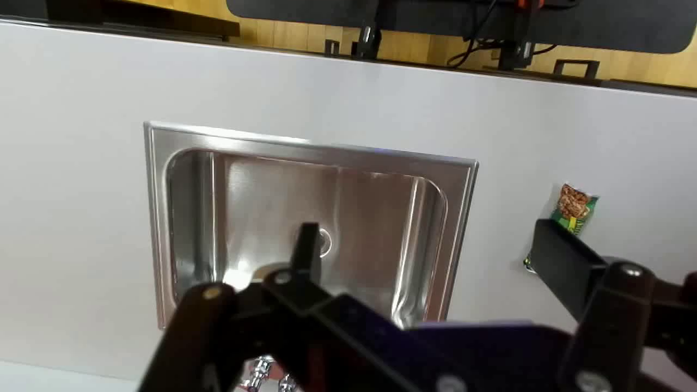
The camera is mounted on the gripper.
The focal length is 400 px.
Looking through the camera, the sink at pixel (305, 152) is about 569 mm away.
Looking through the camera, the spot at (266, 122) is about 565 mm away.
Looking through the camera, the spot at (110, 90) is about 574 mm away.
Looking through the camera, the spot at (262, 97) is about 555 mm away.
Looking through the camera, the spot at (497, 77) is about 517 mm away.
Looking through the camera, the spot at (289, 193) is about 690 mm away.
